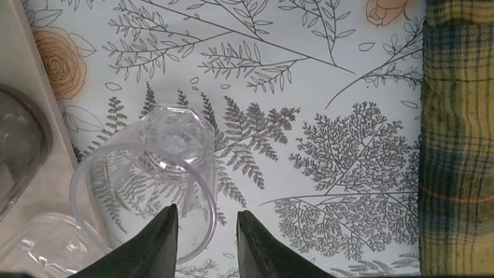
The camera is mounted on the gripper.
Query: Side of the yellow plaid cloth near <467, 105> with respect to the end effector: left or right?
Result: right
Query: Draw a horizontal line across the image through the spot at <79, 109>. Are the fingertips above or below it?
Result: below
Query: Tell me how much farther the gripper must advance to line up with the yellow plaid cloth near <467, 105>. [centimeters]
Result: 4.1
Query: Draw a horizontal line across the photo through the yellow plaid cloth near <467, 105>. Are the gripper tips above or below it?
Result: below
